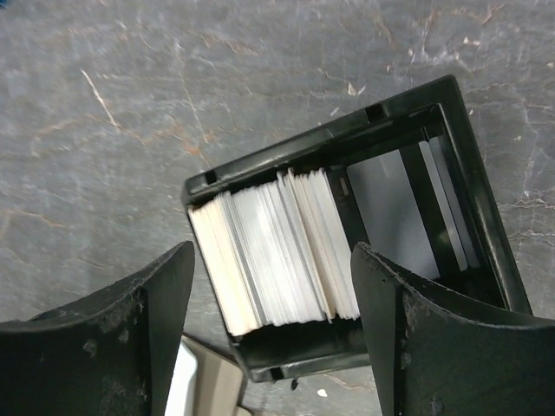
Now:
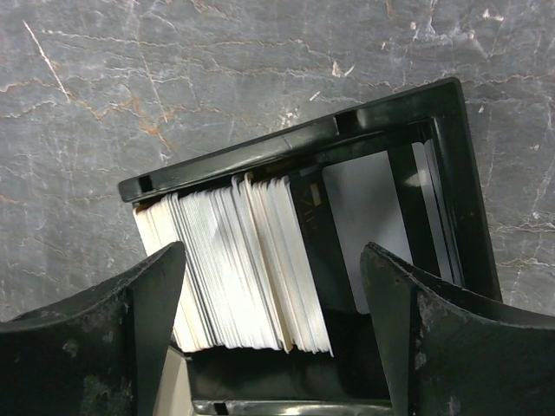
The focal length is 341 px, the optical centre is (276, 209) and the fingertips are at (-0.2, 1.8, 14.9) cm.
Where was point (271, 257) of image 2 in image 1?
[314, 237]
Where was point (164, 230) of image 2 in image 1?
[218, 225]
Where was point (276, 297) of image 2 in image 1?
[320, 273]
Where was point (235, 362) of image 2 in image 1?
[283, 338]
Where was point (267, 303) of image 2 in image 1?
[312, 280]
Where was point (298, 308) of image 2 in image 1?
[339, 279]
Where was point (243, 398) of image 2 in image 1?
[296, 360]
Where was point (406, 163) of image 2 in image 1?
[415, 159]
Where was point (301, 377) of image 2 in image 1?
[343, 344]
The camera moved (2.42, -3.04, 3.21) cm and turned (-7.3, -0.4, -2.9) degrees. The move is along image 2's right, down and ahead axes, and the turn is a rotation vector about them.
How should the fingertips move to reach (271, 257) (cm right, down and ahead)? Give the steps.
Match in image 1: (314, 237)
Lens distortion: small
Corrected for the turn = (314, 237) rotated by (7.3, 0.4, 2.9) degrees = (316, 195)
Parallax in y = 195 - 257 = -62 px
Pixels from centre = 195 - 209 = -14 px
Depth = (focal length · move down - pixels from centre · move ahead) / parallax = (341 · (-3.04) - (-14) · 3.21) / (-62) = (-1036.64 - (-44.94)) / (-62) = -991.7 / (-62) = 16.0 cm
Right of the camera = (x - centre x) · depth / focal length = (271 - 276) · 16.0 / 341 = -0.2 cm
Down from the camera = (y - centre y) · depth / focal length = (257 - 209) · 16.0 / 341 = 2.3 cm
Offset = (right, down, depth) - fingertips = (-0.2, 2.3, 16.0) - (-0.2, 1.8, 14.9) = (0.0, 0.5, 1.1) cm
Between the fingers? maybe
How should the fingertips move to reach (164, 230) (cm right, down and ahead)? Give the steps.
Match in image 1: (218, 225)
Lens distortion: small
Corrected for the turn = (218, 225) rotated by (7.3, 0.4, 2.9) degrees = (221, 179)
Parallax in x = 221 - 164 = 57 px
Pixels from centre = 221 - 276 = -55 px
Depth = (focal length · move right - pixels from centre · move ahead) / parallax = (341 · 2.42 - (-55) · 3.21) / 57 = (825.22 - (-176.55)) / 57 = 1001.77 / 57 = 17.6 cm
Right of the camera = (x - centre x) · depth / focal length = (164 - 276) · 17.6 / 341 = -5.8 cm
Down from the camera = (y - centre y) · depth / focal length = (230 - 209) · 17.6 / 341 = 1.1 cm
Offset = (right, down, depth) - fingertips = (-5.8, 1.1, 17.6) - (-0.2, 1.8, 14.9) = (-5.6, -0.7, 2.7) cm
Between the fingers? no
